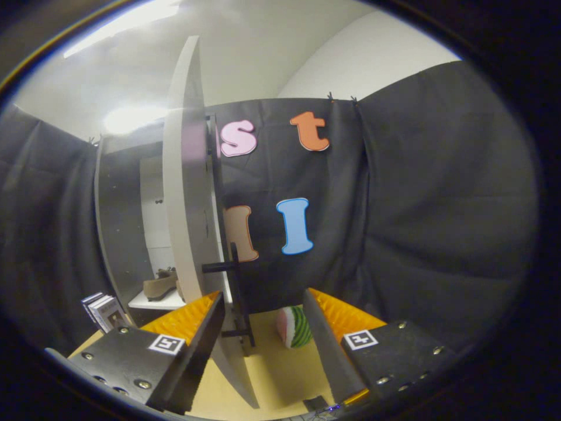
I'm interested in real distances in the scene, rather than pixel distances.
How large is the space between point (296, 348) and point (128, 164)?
3.435ft

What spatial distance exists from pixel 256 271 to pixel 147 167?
744 millimetres

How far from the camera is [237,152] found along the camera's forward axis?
2.817 ft

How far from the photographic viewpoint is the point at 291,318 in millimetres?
598

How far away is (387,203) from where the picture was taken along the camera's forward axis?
759mm

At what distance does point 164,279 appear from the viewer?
1.647 ft

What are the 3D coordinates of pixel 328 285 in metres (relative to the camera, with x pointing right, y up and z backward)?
(0.246, -0.424, -0.876)

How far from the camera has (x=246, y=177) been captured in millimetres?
864

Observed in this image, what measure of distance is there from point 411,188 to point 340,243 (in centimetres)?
43.3

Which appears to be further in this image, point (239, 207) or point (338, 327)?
point (239, 207)

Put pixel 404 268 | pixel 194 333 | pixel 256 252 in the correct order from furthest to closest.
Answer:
pixel 256 252 > pixel 404 268 > pixel 194 333

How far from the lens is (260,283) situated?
2.879ft

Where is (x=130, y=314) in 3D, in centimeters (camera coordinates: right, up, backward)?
(-45.6, -36.6, -36.4)

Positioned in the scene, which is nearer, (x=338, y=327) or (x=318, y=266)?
(x=338, y=327)

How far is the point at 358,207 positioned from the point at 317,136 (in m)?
0.446

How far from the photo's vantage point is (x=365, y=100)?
31.80 inches

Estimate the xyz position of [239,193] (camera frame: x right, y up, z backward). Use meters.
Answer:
(-0.187, 0.092, -0.860)

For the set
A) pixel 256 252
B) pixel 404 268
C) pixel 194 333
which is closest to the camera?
pixel 194 333

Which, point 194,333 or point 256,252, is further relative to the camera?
point 256,252

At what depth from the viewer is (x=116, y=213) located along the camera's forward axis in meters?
0.445

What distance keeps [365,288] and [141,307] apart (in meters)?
0.962

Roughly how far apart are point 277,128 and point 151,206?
2.345 feet

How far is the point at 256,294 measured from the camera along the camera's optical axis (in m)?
0.875
